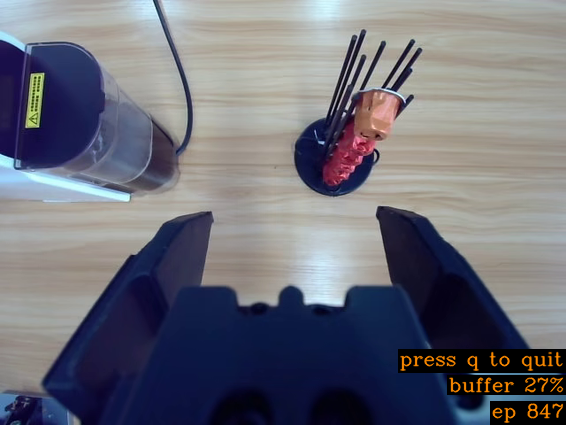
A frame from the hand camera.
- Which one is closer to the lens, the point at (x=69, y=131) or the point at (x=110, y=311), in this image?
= point at (x=110, y=311)
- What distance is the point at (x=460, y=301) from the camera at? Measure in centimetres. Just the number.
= 7.2
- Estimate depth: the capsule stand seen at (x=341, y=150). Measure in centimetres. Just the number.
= 25.0
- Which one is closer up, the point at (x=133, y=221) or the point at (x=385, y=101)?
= point at (x=385, y=101)
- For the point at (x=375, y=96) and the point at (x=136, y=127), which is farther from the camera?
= point at (x=136, y=127)
